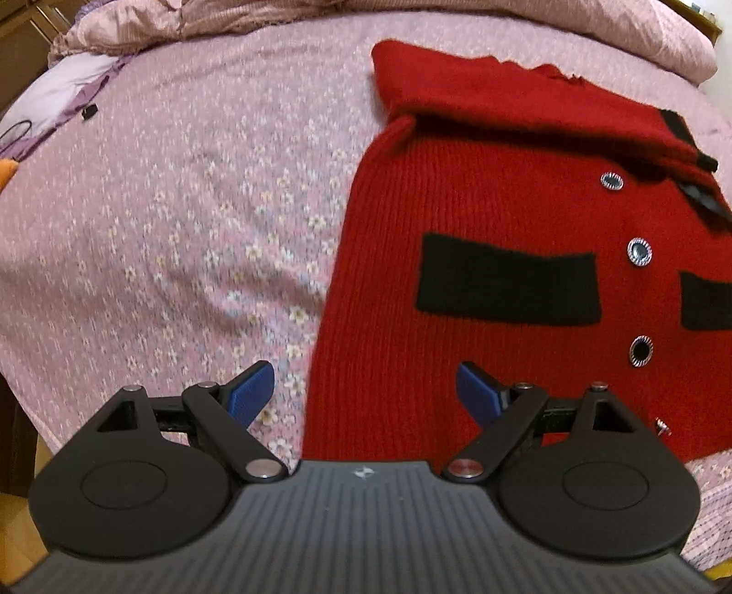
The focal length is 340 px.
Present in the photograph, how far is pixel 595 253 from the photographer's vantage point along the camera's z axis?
7.67 inches

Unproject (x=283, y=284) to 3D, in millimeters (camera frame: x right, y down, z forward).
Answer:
(-49, -2, 199)

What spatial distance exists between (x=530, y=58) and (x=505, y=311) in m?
0.452

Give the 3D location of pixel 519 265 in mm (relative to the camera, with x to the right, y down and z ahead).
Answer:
(92, -14, 191)

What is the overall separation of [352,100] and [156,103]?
0.279 meters

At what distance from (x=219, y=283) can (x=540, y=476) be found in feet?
0.651

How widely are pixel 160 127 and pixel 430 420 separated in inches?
15.40

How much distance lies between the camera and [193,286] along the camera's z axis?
0.661ft

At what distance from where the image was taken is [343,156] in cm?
25.1

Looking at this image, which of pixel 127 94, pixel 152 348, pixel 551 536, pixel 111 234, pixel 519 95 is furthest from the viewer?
pixel 127 94

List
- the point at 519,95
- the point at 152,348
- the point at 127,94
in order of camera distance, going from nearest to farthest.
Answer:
1. the point at 152,348
2. the point at 519,95
3. the point at 127,94

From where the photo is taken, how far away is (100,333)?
8.20 inches

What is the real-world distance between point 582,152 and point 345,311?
0.817 ft

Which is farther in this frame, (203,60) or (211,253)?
(203,60)

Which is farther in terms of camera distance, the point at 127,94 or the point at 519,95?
the point at 127,94

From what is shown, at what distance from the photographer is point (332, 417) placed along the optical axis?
0.160 m

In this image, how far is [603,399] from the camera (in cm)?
8.0

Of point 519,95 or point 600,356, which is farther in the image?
point 519,95

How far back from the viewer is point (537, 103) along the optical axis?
0.250m

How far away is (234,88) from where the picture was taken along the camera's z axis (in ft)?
1.115

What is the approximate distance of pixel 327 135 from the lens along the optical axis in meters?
0.268

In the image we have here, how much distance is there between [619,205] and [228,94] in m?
0.412

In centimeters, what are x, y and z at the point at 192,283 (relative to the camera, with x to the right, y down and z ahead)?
(-11.2, -0.3, 20.2)
